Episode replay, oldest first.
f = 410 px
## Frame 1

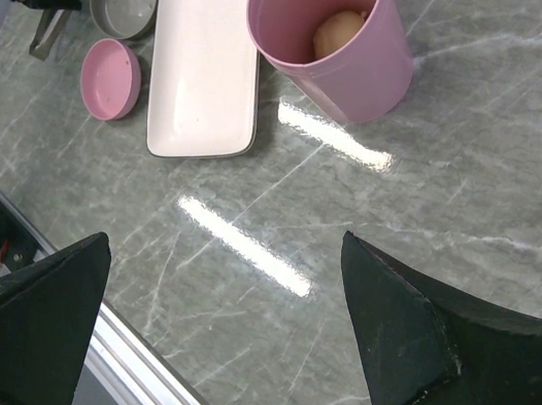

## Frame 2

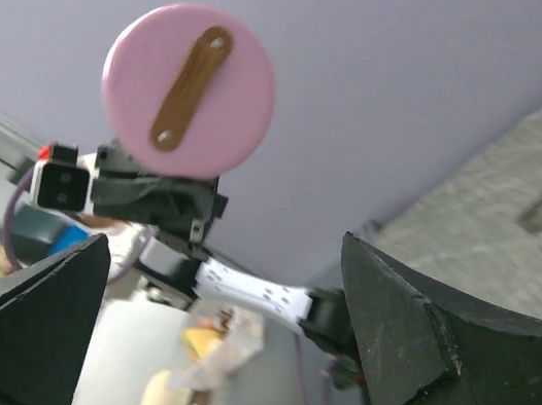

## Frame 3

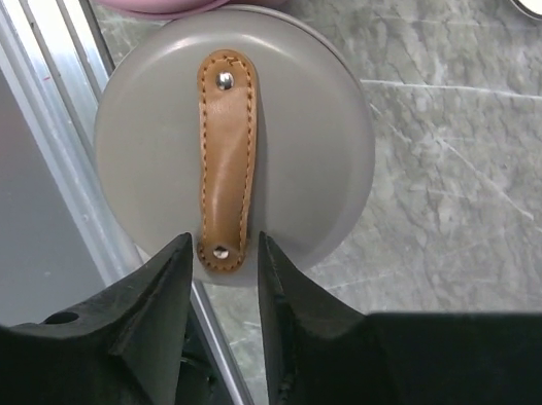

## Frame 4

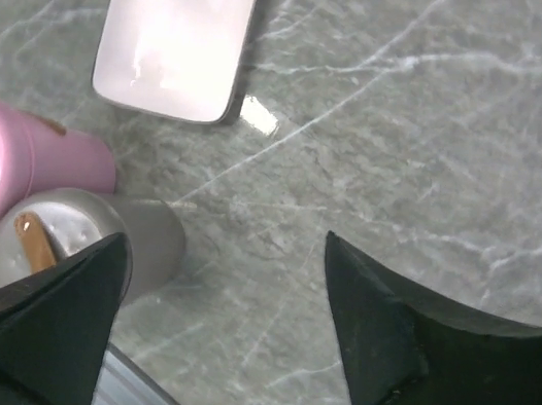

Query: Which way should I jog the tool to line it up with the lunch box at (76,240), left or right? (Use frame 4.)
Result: Left
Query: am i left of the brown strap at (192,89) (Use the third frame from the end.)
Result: No
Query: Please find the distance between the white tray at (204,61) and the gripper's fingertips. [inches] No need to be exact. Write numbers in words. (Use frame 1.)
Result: Sixteen inches
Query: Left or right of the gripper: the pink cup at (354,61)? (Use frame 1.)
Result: Right
